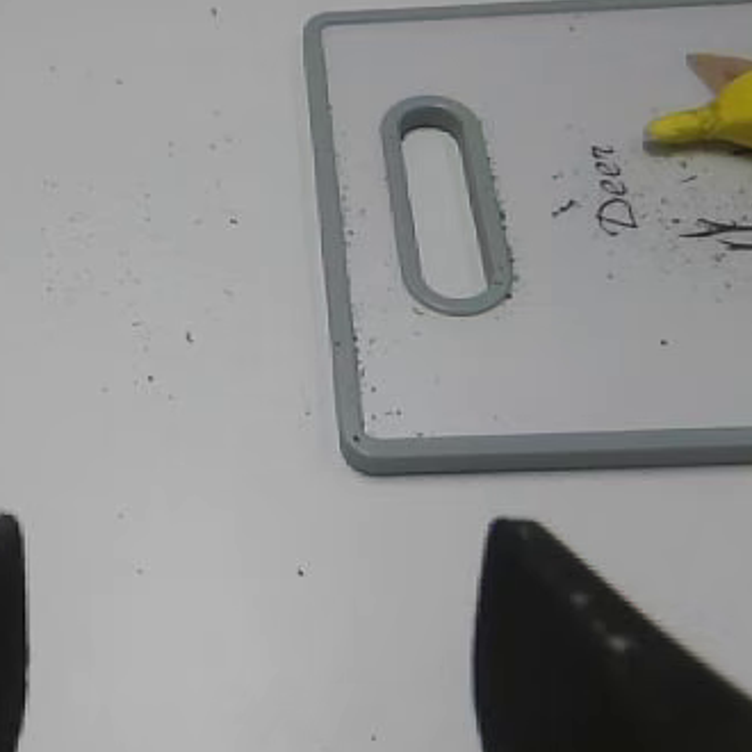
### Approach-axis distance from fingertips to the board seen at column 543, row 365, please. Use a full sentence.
Projected onto the approach axis, the distance from the fingertips to the board seen at column 543, row 365 comes to 253 mm.

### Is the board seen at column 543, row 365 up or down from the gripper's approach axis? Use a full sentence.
In the end effector's frame, pointing straight at the board seen at column 543, row 365 requires the gripper to move down.

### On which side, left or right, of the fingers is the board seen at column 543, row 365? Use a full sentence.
In this image, the board seen at column 543, row 365 sits on the gripper's right.

